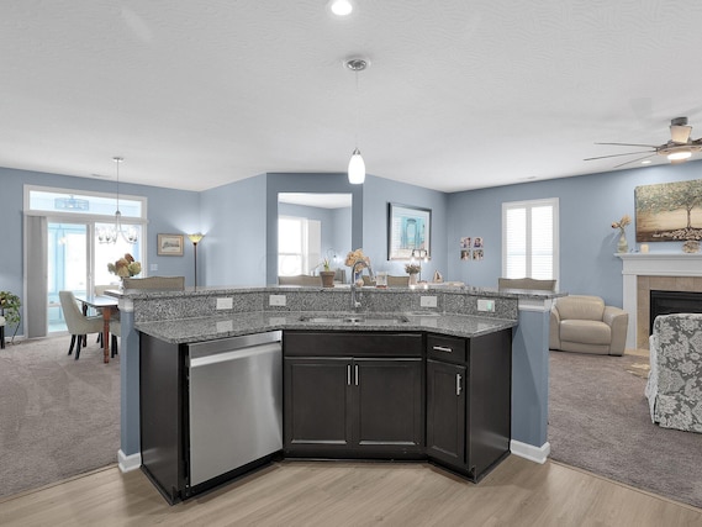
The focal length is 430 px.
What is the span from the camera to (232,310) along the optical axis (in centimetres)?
308

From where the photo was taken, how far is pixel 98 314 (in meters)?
6.06

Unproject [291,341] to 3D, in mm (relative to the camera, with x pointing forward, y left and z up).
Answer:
(2664, 373, -486)

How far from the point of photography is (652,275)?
20.0 ft

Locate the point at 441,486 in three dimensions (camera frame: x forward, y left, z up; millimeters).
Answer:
(2462, -510, -1273)

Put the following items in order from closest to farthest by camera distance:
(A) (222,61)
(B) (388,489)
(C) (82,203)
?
(B) (388,489) → (A) (222,61) → (C) (82,203)

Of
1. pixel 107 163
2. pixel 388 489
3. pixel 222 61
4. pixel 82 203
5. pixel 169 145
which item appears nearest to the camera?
pixel 388 489

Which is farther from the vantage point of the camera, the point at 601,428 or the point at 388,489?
the point at 601,428

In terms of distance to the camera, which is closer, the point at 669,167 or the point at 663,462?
the point at 663,462

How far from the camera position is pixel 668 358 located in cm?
335

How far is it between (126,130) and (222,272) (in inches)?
144

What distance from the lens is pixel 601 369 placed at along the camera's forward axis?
5064 millimetres

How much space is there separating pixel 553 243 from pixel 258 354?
6.06 m

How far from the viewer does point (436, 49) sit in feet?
9.02

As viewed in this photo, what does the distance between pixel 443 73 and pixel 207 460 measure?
116 inches

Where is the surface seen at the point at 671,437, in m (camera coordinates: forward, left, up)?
(3.19, -2.31, -1.26)

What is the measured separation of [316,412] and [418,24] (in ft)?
7.82

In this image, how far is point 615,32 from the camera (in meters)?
2.56

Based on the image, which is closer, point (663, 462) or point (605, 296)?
point (663, 462)

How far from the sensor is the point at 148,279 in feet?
11.4

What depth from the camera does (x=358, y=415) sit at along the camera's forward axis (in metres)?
2.68

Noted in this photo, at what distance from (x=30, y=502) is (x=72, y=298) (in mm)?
3394

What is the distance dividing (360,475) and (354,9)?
2641 mm
